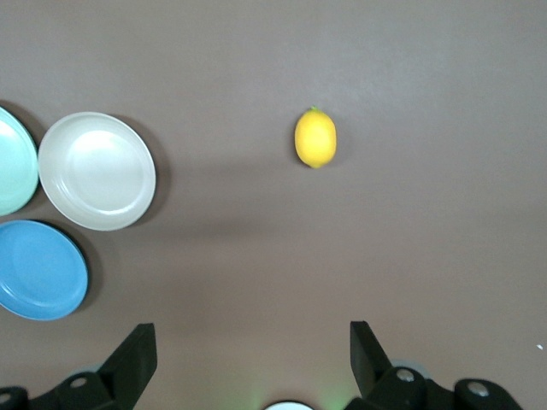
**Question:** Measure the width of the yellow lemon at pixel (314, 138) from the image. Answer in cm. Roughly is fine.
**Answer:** 6 cm, roughly.

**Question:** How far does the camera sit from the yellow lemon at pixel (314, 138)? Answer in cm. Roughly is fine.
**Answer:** Somewhere near 49 cm.

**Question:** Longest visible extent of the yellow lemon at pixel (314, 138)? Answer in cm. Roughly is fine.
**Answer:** around 9 cm

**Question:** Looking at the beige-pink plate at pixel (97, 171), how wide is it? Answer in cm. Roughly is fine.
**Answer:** Close to 20 cm.

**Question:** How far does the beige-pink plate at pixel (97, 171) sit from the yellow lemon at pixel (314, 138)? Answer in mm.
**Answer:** Looks like 374 mm.

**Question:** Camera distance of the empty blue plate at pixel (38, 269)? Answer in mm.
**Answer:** Estimated at 612 mm.

